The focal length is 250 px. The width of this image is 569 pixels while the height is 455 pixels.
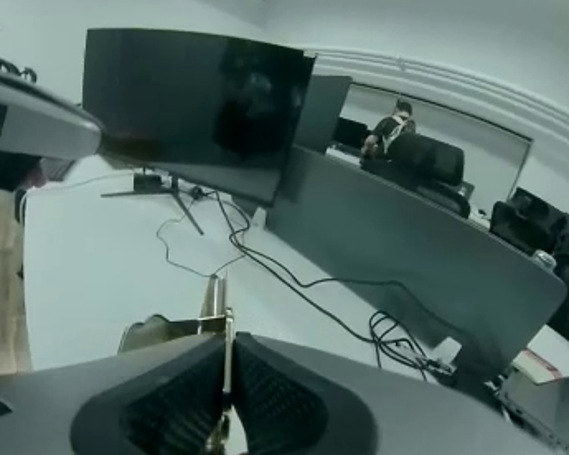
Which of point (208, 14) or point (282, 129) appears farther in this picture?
point (208, 14)

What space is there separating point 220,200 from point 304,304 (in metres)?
0.462

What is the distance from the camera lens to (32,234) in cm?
36.9

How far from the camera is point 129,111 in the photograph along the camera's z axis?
0.531m

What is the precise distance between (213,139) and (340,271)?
1.428ft

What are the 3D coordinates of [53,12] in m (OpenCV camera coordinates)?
(-2.668, -2.635, 1.578)

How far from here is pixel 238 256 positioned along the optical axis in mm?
568

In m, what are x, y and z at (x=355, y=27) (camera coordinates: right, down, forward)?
(1.095, -2.759, 2.900)

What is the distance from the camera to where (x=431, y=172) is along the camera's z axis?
3.489ft

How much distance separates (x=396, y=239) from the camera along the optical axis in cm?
49.4

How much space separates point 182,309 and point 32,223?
1.397ft

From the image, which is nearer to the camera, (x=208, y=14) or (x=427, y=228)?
(x=427, y=228)

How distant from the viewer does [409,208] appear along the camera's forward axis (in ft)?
1.529

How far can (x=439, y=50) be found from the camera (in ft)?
7.824

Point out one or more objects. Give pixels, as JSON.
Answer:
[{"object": "clip", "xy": [213, 297]}]

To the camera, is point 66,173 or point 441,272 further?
point 66,173

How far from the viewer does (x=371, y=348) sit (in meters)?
0.441

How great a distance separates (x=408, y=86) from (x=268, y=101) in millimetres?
3388
